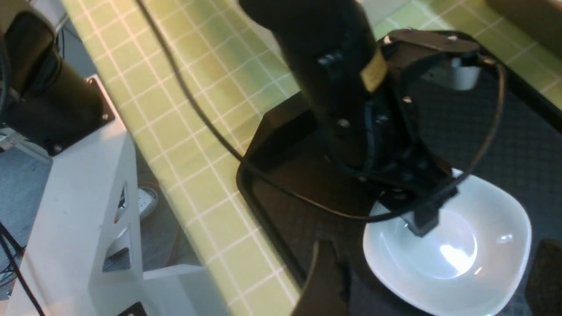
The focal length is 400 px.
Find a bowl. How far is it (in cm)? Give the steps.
Location: (453, 270)
Edges: (389, 289), (529, 222)
Span in the image = √((529 - 389)² + (289 - 222)²) = 155 px
True span ≈ 13.2 cm
Distance from the camera = focal length × true span / span in the image = 400 × 13.2 / 155 = 34.1 cm
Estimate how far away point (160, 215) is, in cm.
127.7
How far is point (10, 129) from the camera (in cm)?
48.9
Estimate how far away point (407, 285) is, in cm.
35.2
